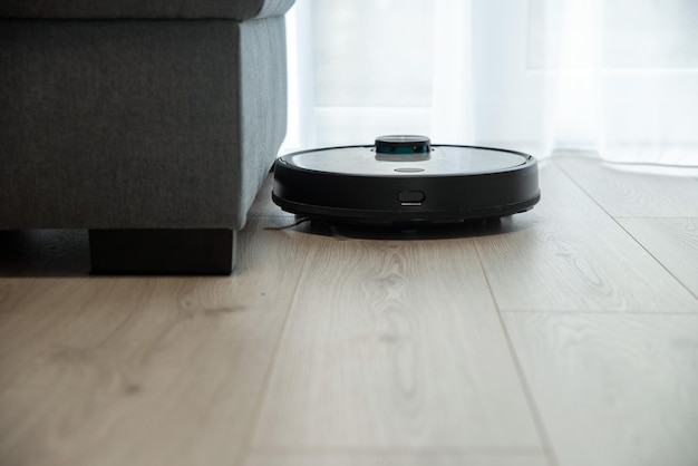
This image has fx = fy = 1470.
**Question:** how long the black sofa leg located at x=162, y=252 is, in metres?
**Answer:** approx. 0.155 metres

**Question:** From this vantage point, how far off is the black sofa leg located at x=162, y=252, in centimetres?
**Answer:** approx. 156.8 centimetres

